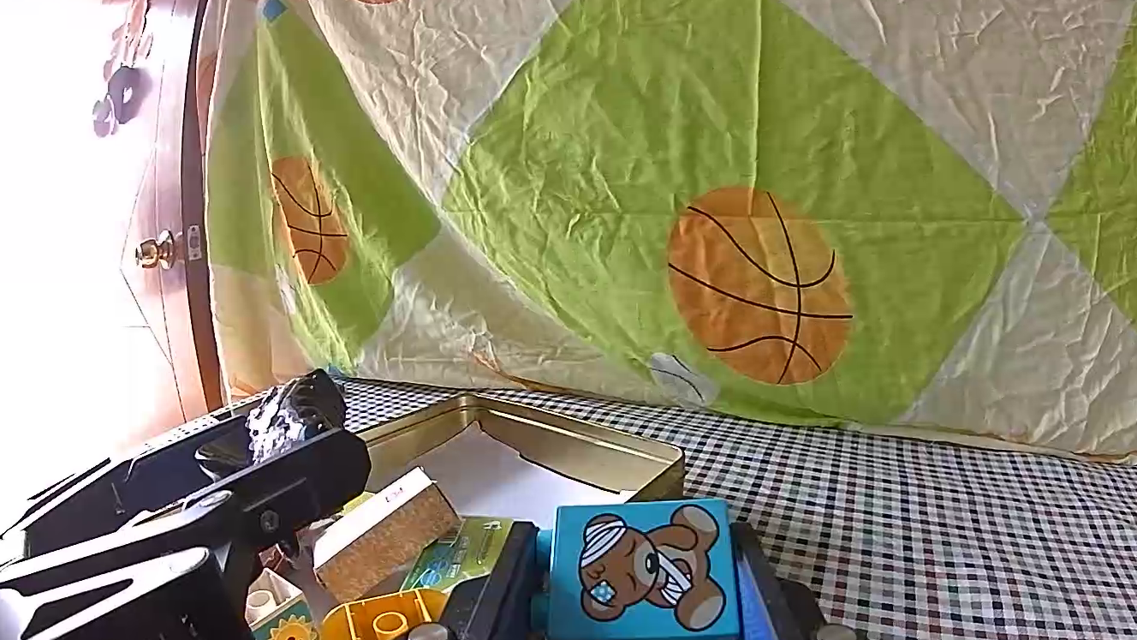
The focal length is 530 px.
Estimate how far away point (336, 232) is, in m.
0.517
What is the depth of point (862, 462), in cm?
38.9
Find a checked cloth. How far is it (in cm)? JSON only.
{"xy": [966, 558], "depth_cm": 26.4}
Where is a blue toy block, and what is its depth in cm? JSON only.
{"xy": [643, 577], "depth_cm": 10.0}
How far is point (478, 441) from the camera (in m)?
0.393
